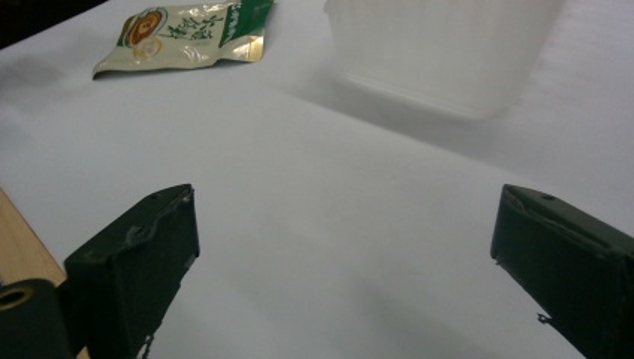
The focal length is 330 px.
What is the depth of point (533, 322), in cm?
13.1
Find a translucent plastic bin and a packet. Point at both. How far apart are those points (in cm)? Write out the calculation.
Translucent plastic bin: pixel (443, 54), depth ≈ 18.6 cm
Packet: pixel (175, 36), depth ≈ 32.1 cm
Offset across the image ≈ 22.4 cm
Depth offset = 32.1 - 18.6 = 13.5 cm
Straight-line distance = √(offset across the image² + depth offset²) = √(22.4² + 13.5²) = 26.2 cm
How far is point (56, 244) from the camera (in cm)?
19.5
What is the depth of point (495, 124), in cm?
20.0
